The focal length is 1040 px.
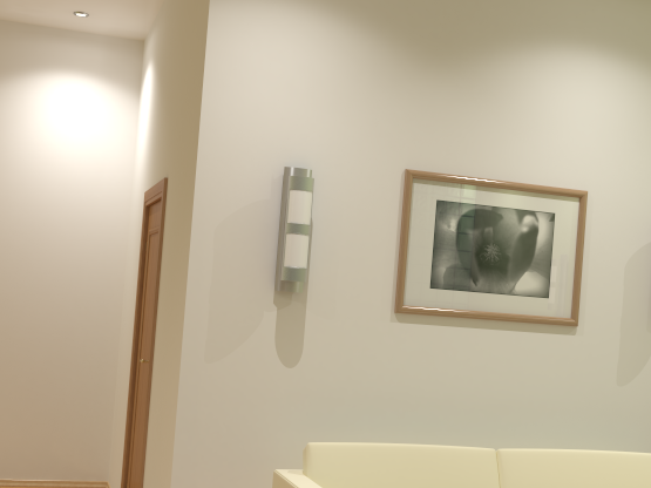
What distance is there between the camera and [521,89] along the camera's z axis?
17.2ft

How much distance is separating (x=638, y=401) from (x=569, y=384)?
0.42 meters

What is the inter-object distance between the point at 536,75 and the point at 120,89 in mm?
3691

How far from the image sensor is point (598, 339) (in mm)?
5320

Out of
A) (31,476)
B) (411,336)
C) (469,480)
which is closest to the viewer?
(469,480)

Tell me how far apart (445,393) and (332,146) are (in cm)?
133

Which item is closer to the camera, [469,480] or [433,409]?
[469,480]

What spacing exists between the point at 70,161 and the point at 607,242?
4149 mm

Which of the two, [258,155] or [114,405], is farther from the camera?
[114,405]

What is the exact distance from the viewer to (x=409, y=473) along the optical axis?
462cm

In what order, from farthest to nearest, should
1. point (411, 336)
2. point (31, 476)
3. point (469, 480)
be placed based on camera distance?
point (31, 476) > point (411, 336) > point (469, 480)

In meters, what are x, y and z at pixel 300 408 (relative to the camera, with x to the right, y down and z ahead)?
(-0.12, 0.78, 4.88)

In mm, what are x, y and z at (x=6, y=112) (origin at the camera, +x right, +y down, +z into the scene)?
(-2296, -947, 7646)

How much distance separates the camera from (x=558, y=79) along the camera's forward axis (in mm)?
5303

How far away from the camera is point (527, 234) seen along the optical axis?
5.23 m

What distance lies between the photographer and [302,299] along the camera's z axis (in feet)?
16.1

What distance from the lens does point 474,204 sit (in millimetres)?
5150

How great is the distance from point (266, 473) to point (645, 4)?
310 centimetres

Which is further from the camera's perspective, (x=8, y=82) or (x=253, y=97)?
(x=8, y=82)

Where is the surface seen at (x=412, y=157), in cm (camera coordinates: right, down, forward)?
(42, -42, 507)

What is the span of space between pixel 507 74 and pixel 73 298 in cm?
394

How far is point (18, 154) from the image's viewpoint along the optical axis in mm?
7659

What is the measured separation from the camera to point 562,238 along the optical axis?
17.3 ft
